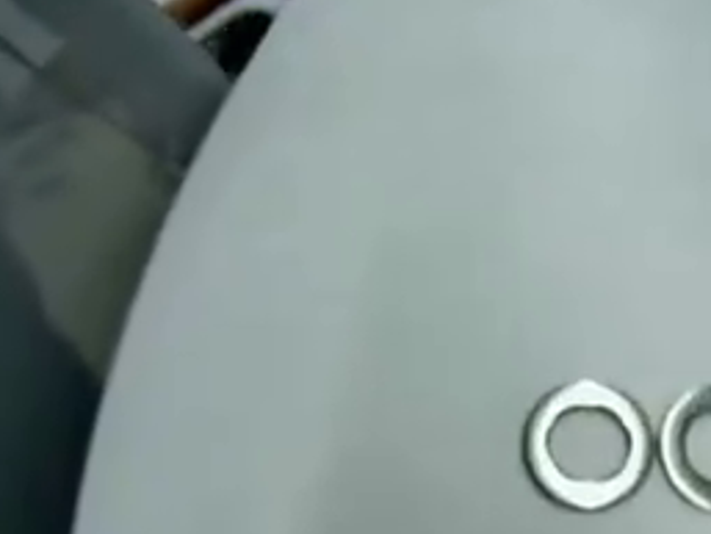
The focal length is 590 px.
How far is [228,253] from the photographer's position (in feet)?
0.722

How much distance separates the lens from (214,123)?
0.919 feet

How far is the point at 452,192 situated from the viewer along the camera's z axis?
8.15 inches

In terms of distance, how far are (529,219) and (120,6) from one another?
218 millimetres

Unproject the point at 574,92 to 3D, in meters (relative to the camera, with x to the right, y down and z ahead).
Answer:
(0.086, -0.076, 0.227)

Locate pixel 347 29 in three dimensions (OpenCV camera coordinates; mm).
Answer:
(-11, -130, 303)

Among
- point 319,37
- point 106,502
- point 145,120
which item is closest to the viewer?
point 106,502

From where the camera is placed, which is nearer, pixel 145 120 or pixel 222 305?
pixel 222 305

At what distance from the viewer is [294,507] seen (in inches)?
6.03

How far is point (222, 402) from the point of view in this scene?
18.1 cm

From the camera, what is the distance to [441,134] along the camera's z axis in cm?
22.8

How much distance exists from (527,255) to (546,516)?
83 millimetres

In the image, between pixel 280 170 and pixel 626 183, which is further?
pixel 280 170

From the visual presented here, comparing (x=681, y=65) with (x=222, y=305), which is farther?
(x=681, y=65)

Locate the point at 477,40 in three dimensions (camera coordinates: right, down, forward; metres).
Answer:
(0.052, -0.112, 0.268)

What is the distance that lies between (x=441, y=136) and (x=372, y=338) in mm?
92

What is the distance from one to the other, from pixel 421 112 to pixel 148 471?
171 mm

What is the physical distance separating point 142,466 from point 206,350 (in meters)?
0.044

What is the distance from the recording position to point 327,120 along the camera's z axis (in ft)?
0.832

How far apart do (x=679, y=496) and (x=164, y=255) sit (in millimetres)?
203

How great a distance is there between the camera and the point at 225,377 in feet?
0.612

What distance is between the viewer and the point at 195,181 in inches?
10.04

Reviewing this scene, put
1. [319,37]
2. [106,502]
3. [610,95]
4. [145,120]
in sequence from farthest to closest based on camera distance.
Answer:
[319,37], [145,120], [610,95], [106,502]
